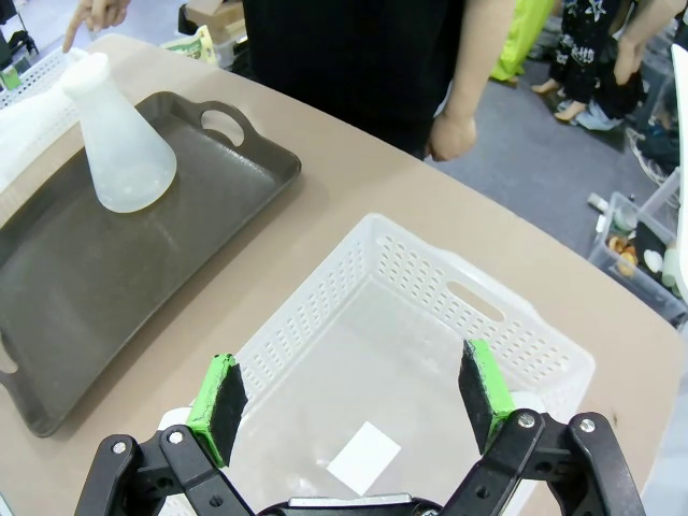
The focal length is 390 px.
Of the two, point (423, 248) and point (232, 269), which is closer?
point (423, 248)

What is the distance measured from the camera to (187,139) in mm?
452

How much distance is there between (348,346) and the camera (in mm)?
331

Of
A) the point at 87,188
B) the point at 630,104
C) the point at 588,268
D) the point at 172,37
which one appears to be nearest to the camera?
the point at 588,268

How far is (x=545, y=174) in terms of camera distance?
1.544 metres

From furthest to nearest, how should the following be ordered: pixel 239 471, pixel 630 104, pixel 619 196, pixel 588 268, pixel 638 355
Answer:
1. pixel 630 104
2. pixel 619 196
3. pixel 588 268
4. pixel 638 355
5. pixel 239 471

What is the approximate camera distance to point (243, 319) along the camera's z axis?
0.342 metres

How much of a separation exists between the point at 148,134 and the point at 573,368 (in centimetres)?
45.2

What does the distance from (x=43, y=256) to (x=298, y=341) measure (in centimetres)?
33.8

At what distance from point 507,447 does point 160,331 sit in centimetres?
33.4

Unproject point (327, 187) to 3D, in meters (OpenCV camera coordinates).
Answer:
(-0.019, -0.087, 0.417)

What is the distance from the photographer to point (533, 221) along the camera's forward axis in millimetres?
1414

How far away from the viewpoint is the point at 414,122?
54.0 centimetres

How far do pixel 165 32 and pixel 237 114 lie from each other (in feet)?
9.035

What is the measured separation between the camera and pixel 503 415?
92mm

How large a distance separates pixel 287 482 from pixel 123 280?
25.4 centimetres

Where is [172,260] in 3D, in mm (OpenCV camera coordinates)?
(-174, -7, 367)

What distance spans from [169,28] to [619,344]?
3.220 meters

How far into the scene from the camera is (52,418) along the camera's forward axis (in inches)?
11.08

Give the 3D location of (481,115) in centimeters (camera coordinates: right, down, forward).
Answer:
(65.9, -73.9, 171.7)

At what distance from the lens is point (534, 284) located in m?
0.360

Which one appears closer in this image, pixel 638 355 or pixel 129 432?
pixel 129 432

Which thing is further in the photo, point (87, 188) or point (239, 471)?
point (87, 188)
